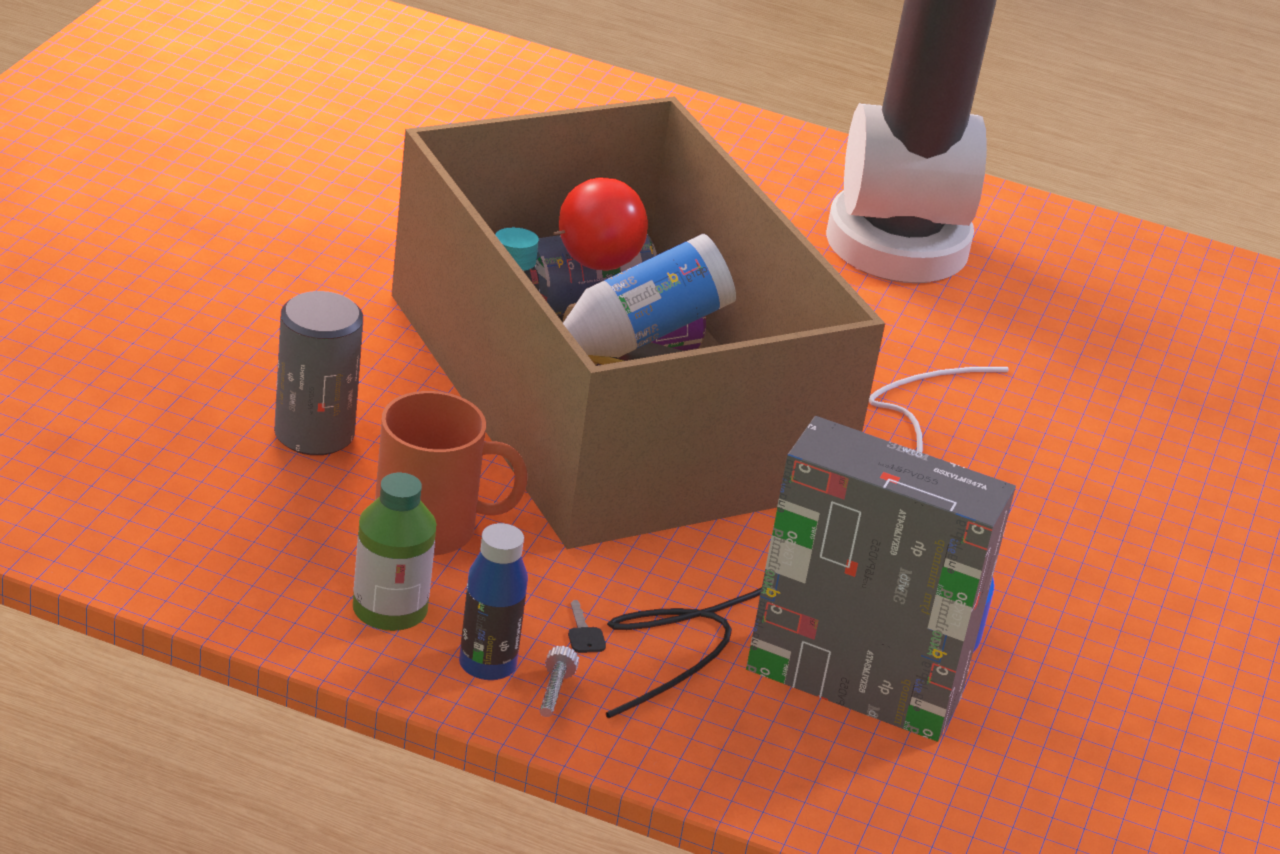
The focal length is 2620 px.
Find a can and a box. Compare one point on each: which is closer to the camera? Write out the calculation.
Can: pixel (318, 372), depth ≈ 208.2 cm
Box: pixel (877, 576), depth ≈ 188.8 cm
Comparison: 188.8 < 208.2
Closer to the camera: box
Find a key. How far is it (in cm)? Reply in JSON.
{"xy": [585, 633], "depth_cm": 198.9}
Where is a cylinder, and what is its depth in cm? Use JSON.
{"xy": [520, 246], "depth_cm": 225.5}
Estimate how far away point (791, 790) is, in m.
1.880
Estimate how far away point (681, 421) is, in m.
2.050
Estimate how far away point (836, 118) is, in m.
4.687
